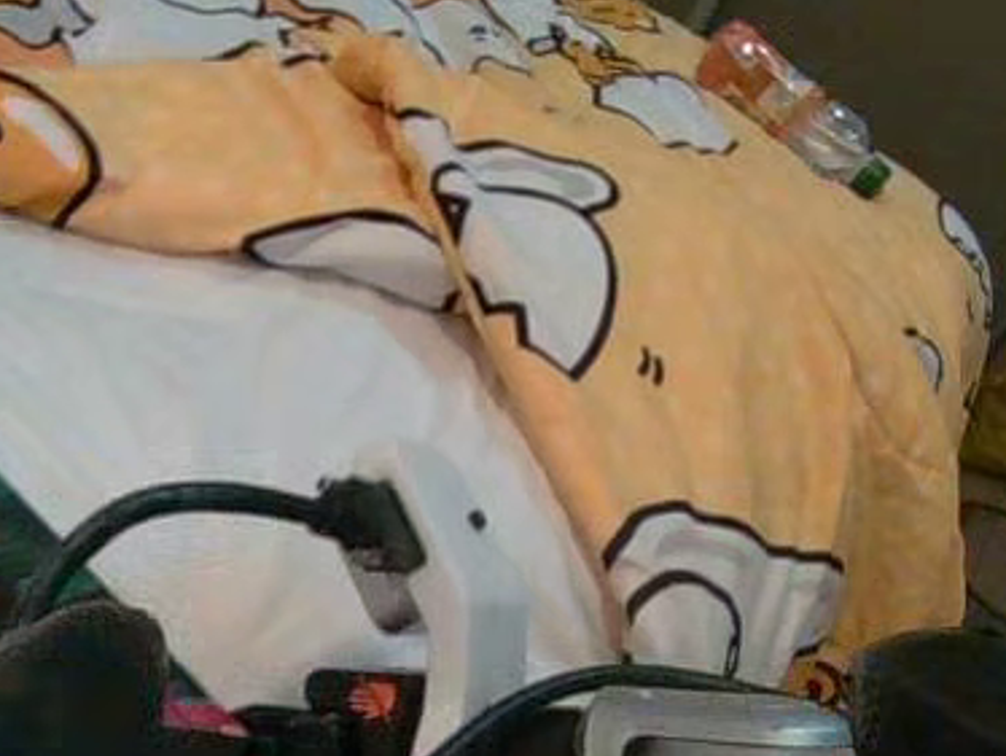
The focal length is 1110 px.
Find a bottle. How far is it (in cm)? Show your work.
Pixel: (743, 68)
Opposite edges: (711, 44), (887, 176)
Size in the image = sqrt((887 - 711)^2 + (176 - 44)^2) = 220 px
Actual size: about 18.3 cm
Depth = focal length * actual size / size in the image = 1110 * 18.3 / 220 = 92.3 cm
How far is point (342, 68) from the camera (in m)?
0.575
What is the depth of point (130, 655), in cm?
9.5
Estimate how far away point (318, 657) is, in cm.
35.6
